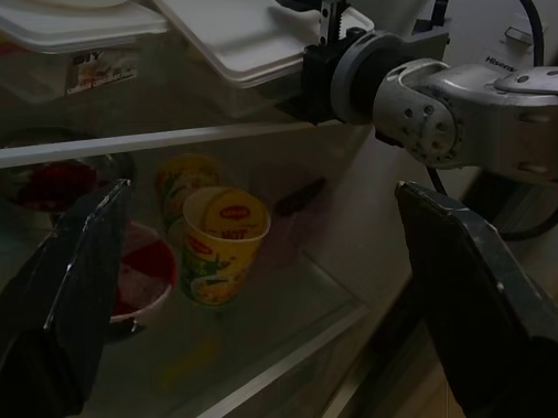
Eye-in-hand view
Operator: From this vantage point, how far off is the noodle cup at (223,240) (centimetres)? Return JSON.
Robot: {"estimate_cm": 40.5}
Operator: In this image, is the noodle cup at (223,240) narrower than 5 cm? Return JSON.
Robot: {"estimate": false}
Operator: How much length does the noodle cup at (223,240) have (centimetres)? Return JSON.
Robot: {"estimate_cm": 11.9}
